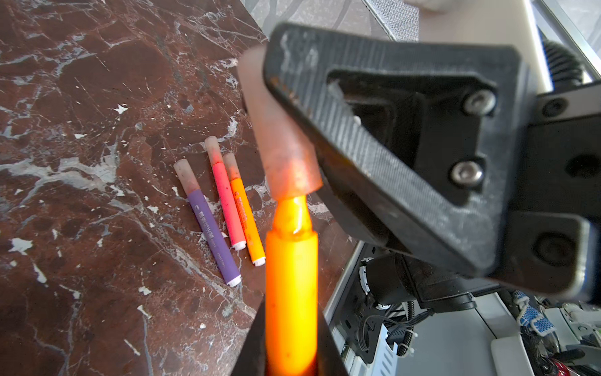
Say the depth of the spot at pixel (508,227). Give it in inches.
It's roughly 2.7in from the lens.
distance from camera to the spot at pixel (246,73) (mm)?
That's 55mm.
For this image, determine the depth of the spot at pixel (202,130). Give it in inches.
11.3in from the camera.
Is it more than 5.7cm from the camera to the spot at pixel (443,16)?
Yes.
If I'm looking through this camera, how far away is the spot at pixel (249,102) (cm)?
Its depth is about 5.7cm.
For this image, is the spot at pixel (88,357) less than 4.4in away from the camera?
No.
